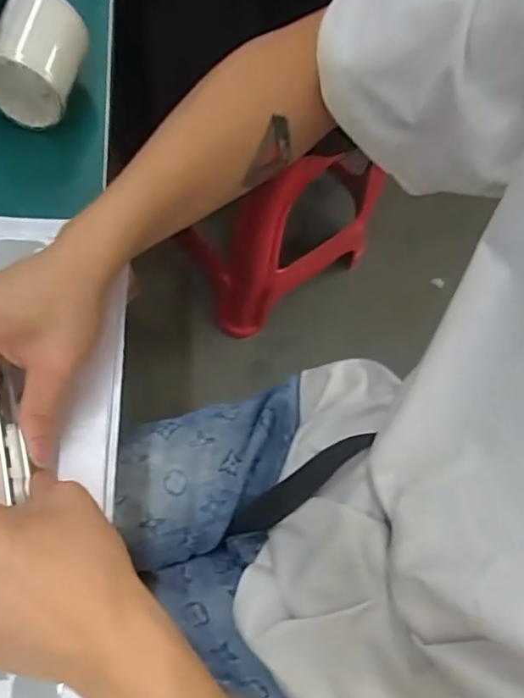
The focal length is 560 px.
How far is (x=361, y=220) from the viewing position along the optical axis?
1138 millimetres

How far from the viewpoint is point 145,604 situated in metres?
0.198

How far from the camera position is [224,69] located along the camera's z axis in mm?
385

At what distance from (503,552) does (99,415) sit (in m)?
0.231

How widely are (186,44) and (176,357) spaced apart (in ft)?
1.611

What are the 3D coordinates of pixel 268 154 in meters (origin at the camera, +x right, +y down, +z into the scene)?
(-0.004, -0.113, 0.384)

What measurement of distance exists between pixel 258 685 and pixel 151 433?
222 millimetres

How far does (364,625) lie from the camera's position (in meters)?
0.383

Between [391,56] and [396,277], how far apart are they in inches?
37.19

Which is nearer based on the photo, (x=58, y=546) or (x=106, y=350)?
(x=58, y=546)

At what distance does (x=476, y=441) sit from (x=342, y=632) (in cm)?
16.1

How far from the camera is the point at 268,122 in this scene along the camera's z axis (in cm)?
37.2

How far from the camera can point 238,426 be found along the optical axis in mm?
461

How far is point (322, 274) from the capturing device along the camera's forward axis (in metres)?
1.220

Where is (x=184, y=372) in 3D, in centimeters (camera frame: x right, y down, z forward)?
(-16.6, 6.1, 109.9)

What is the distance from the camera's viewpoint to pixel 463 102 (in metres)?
0.339

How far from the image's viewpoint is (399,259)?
126.0 centimetres

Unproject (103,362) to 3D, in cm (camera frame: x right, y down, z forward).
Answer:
(-10.1, 1.2, 33.3)

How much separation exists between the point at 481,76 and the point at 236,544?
0.344m

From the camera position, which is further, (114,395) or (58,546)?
(114,395)
